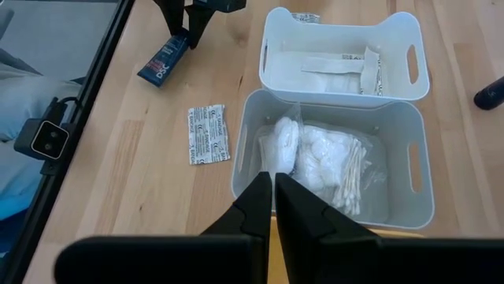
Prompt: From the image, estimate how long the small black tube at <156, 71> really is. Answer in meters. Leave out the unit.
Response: 0.097

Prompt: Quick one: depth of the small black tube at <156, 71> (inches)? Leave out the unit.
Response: 15.3

